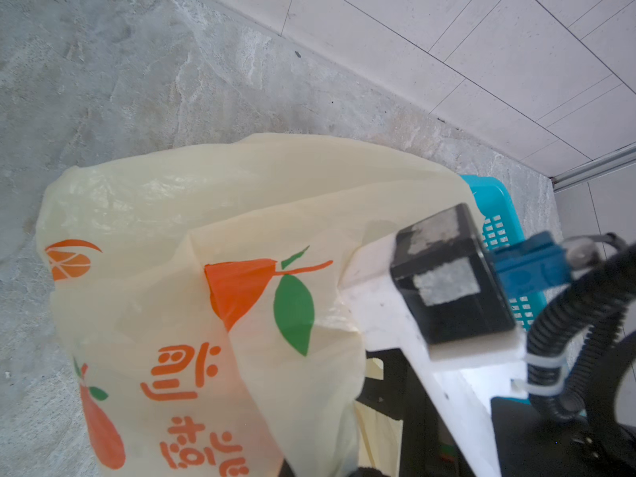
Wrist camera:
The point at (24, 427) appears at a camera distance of 8.0 inches.
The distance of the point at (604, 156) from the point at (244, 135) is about 33.2 inches.
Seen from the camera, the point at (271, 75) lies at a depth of 15.8 inches.
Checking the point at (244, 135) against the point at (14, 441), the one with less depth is the point at (14, 441).
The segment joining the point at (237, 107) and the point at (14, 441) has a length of 14.7 inches.
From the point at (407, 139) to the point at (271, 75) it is 10.3 inches.
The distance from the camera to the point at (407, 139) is 19.7 inches.
